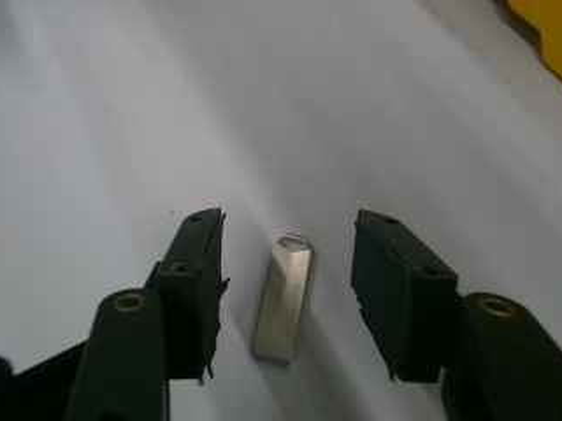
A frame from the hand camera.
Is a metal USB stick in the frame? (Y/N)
Y
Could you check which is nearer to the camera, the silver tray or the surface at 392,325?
not in the image
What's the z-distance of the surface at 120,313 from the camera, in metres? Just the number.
0.062
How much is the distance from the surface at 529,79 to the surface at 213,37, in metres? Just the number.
0.130
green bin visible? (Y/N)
N
